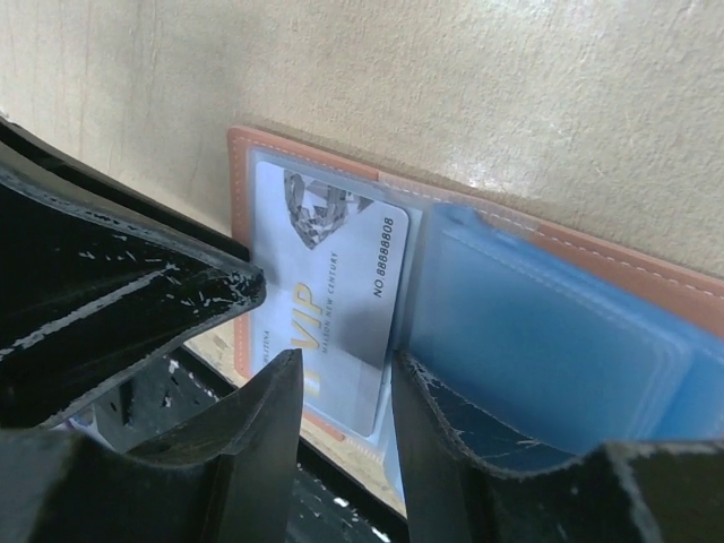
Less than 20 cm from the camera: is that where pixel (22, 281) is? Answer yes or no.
Yes.
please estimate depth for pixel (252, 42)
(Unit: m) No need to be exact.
0.15 m.
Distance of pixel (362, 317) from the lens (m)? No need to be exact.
0.15 m.
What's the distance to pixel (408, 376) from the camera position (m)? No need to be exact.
0.11 m.
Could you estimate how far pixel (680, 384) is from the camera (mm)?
106 mm.
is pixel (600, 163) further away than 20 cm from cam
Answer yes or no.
No.
